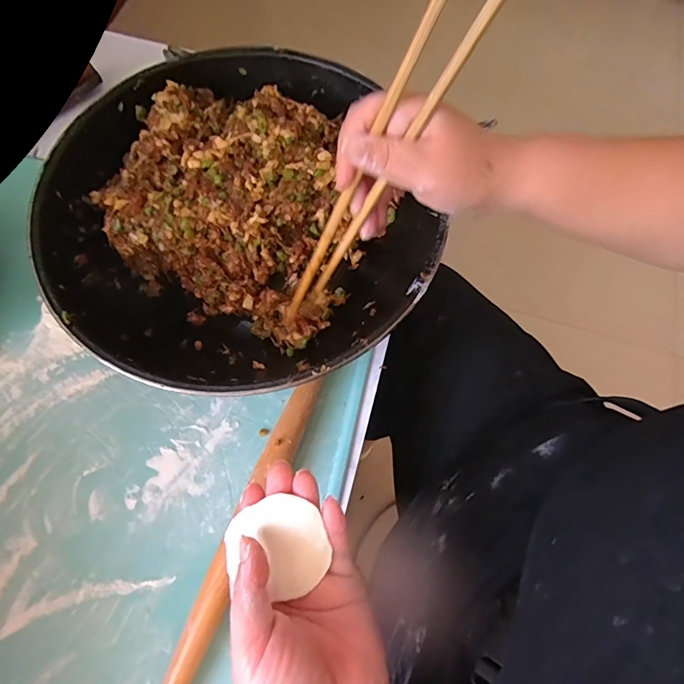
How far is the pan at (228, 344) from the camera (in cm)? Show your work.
Opposite edges: (29, 220), (448, 220)
Actual span: about 37.2 cm
Apparent span = 448 - 29 = 419 px
Focal length: about 440 px
Distance = focal length * actual span / apparent span = 440 * 37.2 / 419 = 39.1 cm
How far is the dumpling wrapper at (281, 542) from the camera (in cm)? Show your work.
Opposite edges: (278, 493), (278, 602)
Actual span: about 6.2 cm
Apparent span = 602 - 493 = 109 px
Distance = focal length * actual span / apparent span = 440 * 6.2 / 109 = 25.0 cm
